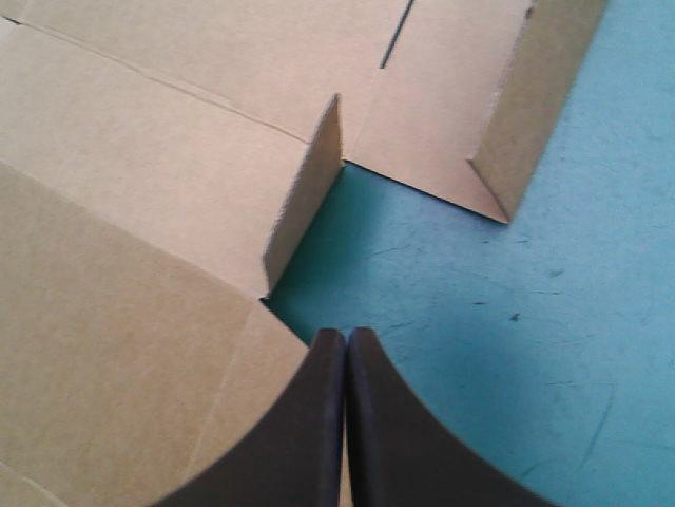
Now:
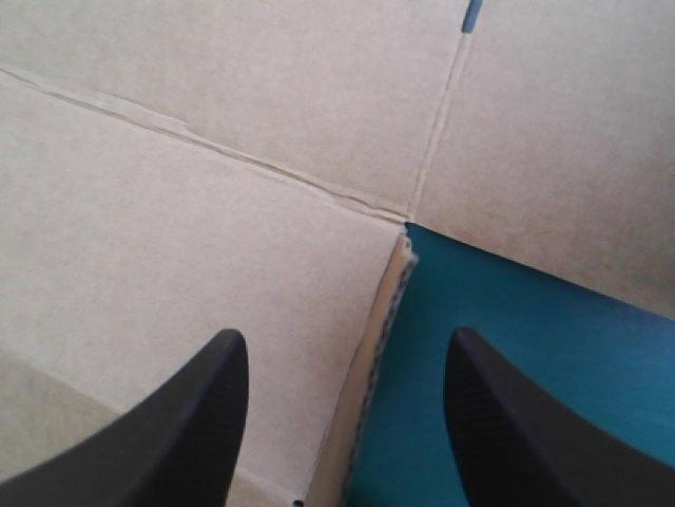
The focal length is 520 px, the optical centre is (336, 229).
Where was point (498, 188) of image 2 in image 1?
[391, 144]
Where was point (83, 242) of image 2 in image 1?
[147, 161]
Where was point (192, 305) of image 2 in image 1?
[208, 202]
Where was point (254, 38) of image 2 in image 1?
[276, 62]
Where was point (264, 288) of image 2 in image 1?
[255, 193]
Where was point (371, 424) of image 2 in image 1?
[306, 275]
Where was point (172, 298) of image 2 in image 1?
[196, 197]
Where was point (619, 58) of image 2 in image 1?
[450, 89]
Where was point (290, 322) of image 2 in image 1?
[267, 213]
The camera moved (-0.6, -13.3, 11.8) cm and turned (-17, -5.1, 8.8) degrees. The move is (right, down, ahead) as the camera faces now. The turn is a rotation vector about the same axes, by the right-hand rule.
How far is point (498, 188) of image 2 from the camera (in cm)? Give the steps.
Match in image 1: (391, 144)
Lens distortion: small
Corrected for the turn = (391, 144) rotated by (17, 5.1, -8.8) degrees = (419, -42)
Disparity in y = -42 − 188 = -230 px
Pixels from centre = -42 − 229 = -271 px
Depth = (focal length × move down − pixels from centre × move ahead) ÷ disparity = (520 × (-13.3) − (-271) × 11.8) ÷ (-230) = (-6916 − (-3197.8)) ÷ (-230) = -3718.2 ÷ (-230) = 16.2 cm
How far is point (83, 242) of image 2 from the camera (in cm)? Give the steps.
Match in image 1: (147, 161)
Lens distortion: small
Corrected for the turn = (147, 161) rotated by (17, 5.1, -8.8) degrees = (165, 27)
Disparity in y = 27 − 242 = -215 px
Pixels from centre = 27 − 229 = -202 px
Depth = (focal length × move down − pixels from centre × move ahead) ÷ disparity = (520 × (-13.3) − (-202) × 11.8) ÷ (-215) = (-6916 − (-2383.6)) ÷ (-215) = -4532.4 ÷ (-215) = 21.1 cm
